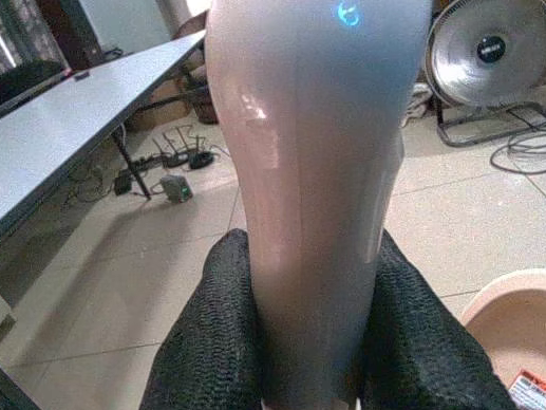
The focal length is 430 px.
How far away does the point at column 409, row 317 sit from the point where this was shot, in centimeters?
Close to 6.7 centimeters.
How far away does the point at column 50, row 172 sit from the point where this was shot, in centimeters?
Close to 67.9 centimeters.
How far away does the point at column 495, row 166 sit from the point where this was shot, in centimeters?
Close to 134.0 centimeters.
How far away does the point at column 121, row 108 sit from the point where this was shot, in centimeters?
Close to 91.8 centimeters.
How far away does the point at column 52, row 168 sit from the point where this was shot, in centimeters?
Close to 69.6 centimeters.
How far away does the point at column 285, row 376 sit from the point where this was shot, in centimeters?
Close to 7.1 centimeters.
